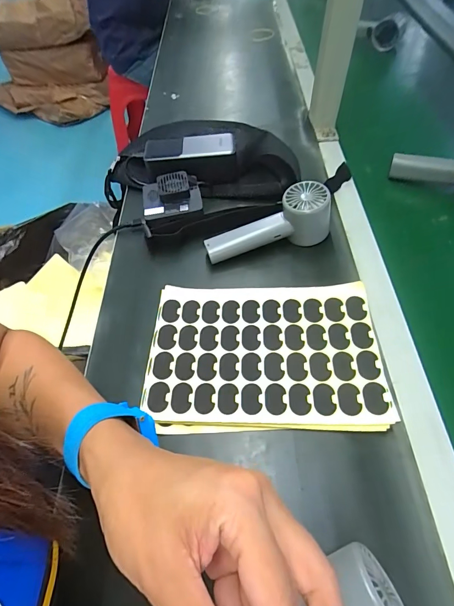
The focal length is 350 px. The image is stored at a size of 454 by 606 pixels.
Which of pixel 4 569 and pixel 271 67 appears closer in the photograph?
pixel 4 569

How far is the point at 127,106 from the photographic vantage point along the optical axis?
161.8 centimetres

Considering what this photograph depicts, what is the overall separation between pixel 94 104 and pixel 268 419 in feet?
8.170

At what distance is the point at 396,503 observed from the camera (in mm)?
280

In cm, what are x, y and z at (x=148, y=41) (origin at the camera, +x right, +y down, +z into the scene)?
(-27.4, -90.7, 121.6)

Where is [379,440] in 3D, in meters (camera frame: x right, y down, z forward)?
(0.131, 0.118, 0.301)

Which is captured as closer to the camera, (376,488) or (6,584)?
(6,584)

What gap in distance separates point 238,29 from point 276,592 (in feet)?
3.592

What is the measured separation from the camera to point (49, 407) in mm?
235

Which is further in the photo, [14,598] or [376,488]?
[376,488]

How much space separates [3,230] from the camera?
832 mm

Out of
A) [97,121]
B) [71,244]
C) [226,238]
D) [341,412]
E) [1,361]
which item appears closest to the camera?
[1,361]

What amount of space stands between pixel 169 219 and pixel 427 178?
363 millimetres

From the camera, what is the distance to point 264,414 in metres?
0.317

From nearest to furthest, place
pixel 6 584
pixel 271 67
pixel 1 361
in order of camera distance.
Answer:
pixel 6 584
pixel 1 361
pixel 271 67

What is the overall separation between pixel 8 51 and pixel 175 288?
250.3cm

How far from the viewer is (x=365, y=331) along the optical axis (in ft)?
1.149

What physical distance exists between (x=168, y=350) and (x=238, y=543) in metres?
0.240

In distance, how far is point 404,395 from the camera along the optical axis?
0.329 meters

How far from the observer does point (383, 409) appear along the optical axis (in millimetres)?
305

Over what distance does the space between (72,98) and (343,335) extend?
2.520 metres

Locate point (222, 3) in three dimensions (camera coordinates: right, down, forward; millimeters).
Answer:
(-12, -890, 1042)

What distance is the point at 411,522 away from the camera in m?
0.273
